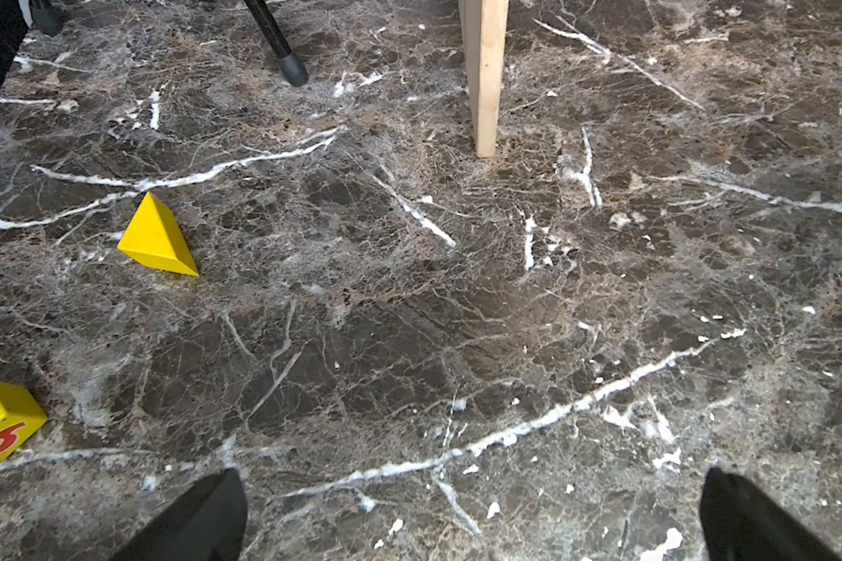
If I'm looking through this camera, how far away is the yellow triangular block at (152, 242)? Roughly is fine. 11 inches.
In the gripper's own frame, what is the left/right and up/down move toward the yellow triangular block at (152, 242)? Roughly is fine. 8 inches to the left; 2 inches down.
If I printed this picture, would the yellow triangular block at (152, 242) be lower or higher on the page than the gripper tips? Higher.
